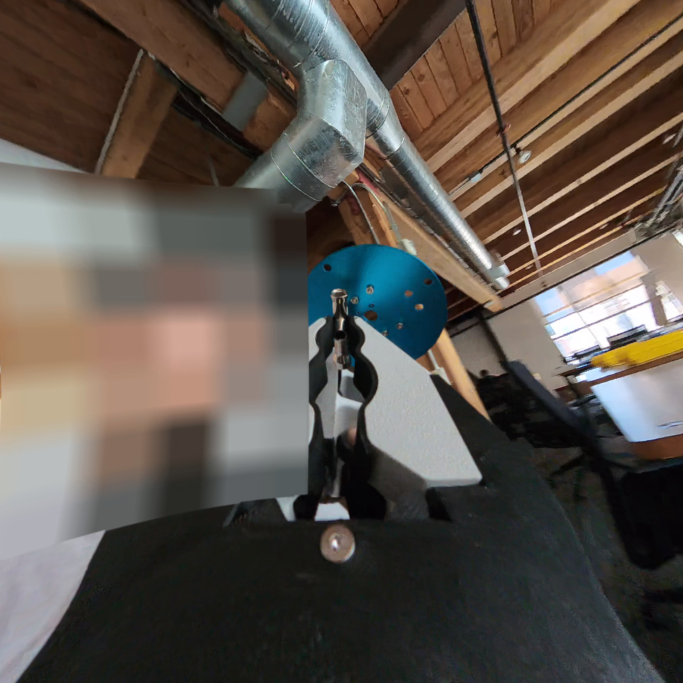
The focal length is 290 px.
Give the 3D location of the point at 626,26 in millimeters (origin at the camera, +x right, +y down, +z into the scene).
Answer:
(2517, -2770, 2551)

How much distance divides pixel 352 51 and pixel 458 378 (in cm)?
196.1

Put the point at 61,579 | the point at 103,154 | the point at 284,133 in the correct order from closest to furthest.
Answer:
the point at 61,579, the point at 284,133, the point at 103,154

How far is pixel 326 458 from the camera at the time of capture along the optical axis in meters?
0.196

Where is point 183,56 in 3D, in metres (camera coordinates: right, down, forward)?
(-0.772, -1.396, 1.427)

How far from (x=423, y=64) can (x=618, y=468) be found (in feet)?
9.953

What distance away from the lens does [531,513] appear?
0.058m

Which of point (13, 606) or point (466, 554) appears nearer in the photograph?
point (466, 554)

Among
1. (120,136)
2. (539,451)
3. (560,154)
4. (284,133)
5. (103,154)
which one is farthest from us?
(560,154)

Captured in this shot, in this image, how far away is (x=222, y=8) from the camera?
1.655 metres

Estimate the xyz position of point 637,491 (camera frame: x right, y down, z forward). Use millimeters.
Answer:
(806, 410, 780)

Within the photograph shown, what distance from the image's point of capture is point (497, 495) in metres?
0.061

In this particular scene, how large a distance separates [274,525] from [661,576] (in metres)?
1.979

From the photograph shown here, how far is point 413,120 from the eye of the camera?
2776 millimetres

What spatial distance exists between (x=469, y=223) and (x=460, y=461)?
5541mm

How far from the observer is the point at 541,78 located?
8.100ft

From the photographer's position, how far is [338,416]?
0.618ft

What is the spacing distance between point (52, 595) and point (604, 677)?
505mm

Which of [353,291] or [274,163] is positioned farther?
[274,163]

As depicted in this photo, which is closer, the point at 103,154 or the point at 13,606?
the point at 13,606

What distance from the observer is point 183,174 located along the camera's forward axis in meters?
2.526

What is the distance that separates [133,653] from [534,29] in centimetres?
384.5

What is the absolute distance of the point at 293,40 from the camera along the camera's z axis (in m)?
1.409
